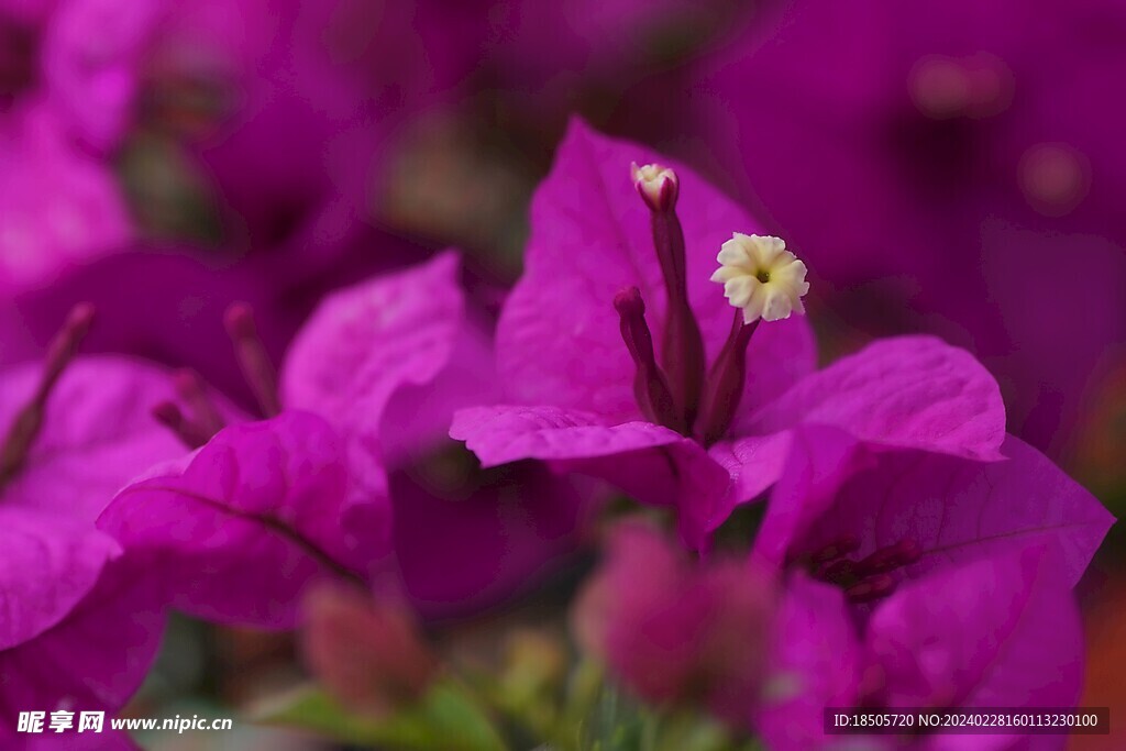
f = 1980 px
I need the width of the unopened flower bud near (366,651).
0.008 meters wide.
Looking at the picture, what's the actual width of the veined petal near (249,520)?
Somewhere near 0.020 meters.
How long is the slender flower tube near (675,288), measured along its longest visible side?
About 0.020 meters.
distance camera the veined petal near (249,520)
0.153 meters from the camera.
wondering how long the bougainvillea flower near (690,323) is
Probably 0.040 meters.
